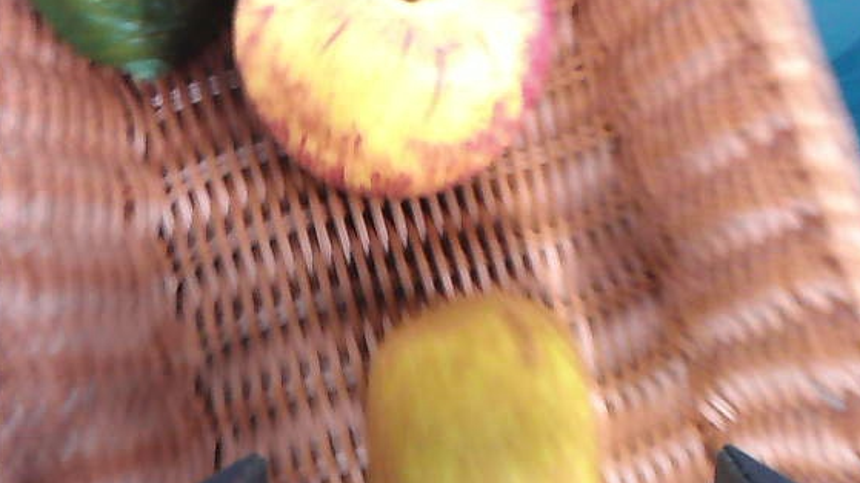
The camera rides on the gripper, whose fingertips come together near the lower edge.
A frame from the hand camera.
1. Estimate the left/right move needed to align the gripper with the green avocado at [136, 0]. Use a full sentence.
For the fingers to line up with the green avocado at [136, 0], the hand should shift 82 mm to the left.
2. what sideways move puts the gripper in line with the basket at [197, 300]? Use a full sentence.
The lateral shift required before the jaws line up with the basket at [197, 300] is 81 mm to the left.
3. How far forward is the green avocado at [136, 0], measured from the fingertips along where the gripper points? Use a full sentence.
The axial distance from the jaws to the green avocado at [136, 0] is 67 mm.
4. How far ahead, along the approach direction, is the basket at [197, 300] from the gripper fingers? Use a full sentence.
The along-axis distance from the fingertips to the basket at [197, 300] works out to 73 mm.
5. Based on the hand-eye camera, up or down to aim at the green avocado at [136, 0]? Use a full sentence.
As shown by the wrist cam, the gripper reaches the green avocado at [136, 0] in aim by moving up.
